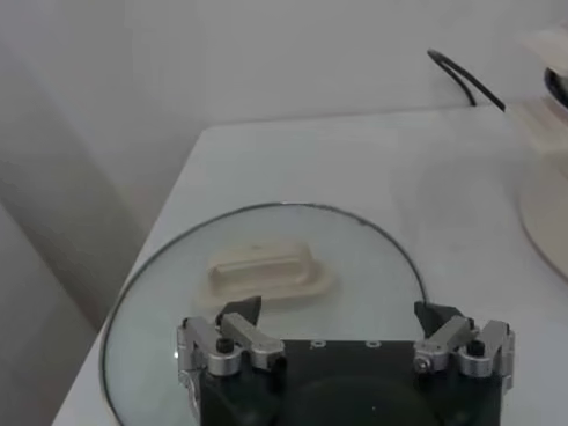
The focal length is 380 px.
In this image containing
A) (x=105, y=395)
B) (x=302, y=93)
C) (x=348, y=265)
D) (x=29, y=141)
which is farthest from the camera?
(x=29, y=141)

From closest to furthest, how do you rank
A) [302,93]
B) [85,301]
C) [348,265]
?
[348,265] < [302,93] < [85,301]

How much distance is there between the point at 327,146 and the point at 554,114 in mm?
309

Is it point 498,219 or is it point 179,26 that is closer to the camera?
point 498,219

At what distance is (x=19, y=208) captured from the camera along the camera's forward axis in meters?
0.76

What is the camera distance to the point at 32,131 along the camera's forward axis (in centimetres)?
65.5

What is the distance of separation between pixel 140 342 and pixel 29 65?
482mm

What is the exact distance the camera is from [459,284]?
0.34 metres

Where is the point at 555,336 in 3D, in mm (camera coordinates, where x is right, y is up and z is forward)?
(221, -100, 288)

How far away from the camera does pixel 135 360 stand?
1.070 feet

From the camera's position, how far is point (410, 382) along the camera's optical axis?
136mm

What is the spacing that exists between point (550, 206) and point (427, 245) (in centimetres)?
11.7

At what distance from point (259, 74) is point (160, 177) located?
261mm

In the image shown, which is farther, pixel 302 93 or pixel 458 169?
pixel 302 93

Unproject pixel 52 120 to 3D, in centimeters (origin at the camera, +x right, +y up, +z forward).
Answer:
(-36.9, 14.7, 64.3)

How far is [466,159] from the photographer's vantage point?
490 mm

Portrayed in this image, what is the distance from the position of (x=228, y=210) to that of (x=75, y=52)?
1.137 ft

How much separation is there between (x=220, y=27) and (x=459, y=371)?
0.55m

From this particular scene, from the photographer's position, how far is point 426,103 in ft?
1.99

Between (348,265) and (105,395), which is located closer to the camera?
(105,395)

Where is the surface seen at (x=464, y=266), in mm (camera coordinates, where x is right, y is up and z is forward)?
(176, -52, 355)

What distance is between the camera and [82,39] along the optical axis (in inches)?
22.38

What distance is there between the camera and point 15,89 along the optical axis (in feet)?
2.01
